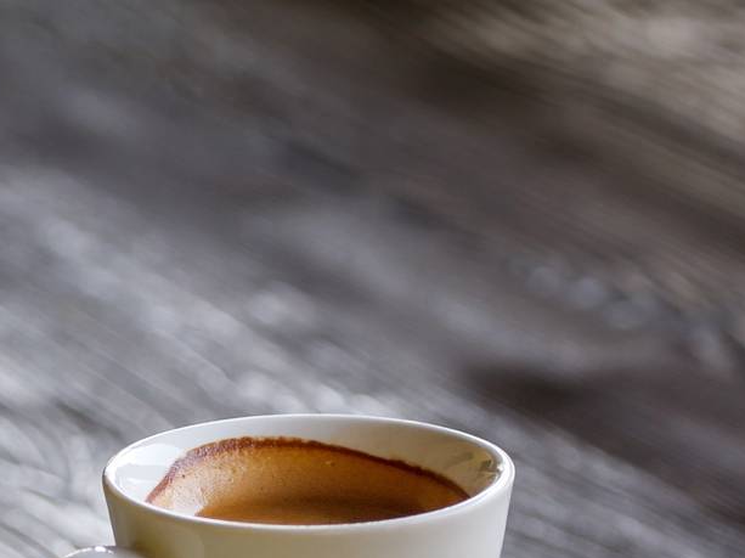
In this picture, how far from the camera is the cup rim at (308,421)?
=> 17.8 inches
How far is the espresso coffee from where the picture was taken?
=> 17.8 inches
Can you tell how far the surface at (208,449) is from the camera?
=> 17.7 inches
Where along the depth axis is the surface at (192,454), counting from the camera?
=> 17.6 inches
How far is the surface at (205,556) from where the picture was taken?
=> 16.6 inches
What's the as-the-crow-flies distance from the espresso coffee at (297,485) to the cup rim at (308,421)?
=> 0.4 inches
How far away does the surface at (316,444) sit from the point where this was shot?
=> 17.9 inches
